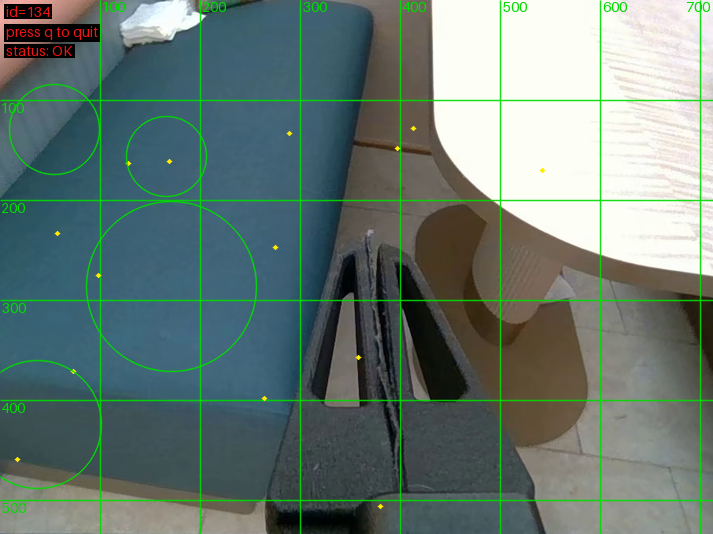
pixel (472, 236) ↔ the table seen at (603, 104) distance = 95.4 centimetres
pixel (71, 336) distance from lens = 59.8 centimetres
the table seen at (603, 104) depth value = 49.9 centimetres
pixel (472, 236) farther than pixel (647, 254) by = 108.6 centimetres
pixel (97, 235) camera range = 71.2 centimetres
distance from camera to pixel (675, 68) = 57.5 centimetres
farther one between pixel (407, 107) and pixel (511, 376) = pixel (407, 107)
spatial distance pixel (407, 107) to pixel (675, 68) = 115.1 centimetres
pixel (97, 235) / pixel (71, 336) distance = 17.5 centimetres
